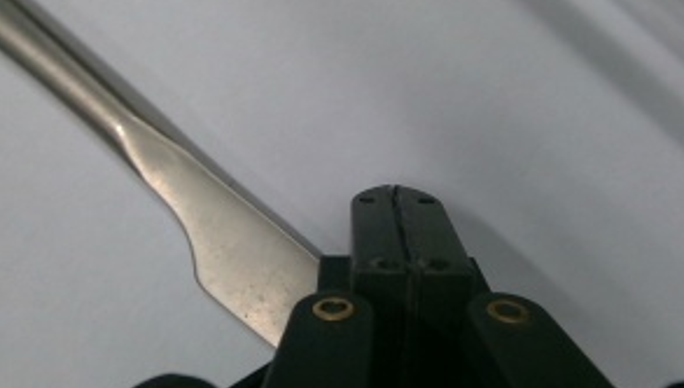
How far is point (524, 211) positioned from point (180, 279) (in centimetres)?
7.6

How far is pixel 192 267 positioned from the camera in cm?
11.2

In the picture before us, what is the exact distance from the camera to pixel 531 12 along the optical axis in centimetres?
11.7

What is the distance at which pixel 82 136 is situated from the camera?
0.118 m

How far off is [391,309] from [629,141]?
7.3 cm

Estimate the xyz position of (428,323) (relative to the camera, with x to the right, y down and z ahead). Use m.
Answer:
(0.013, 0.019, 0.074)

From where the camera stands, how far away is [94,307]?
0.112 metres

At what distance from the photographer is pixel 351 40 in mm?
118

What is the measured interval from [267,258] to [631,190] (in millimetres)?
80

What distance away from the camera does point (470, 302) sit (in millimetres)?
72

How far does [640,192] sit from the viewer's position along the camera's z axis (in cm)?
10.9

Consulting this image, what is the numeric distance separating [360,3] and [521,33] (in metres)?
0.038

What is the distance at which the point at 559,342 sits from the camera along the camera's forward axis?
6.3 centimetres

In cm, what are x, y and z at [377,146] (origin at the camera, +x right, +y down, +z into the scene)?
(0.8, -1.1, 11.4)

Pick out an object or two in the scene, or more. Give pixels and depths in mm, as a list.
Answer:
- blade [220, 248]: 112 mm

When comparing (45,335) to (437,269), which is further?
(45,335)

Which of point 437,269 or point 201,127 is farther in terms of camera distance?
point 201,127

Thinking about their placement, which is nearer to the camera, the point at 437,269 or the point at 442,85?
the point at 437,269
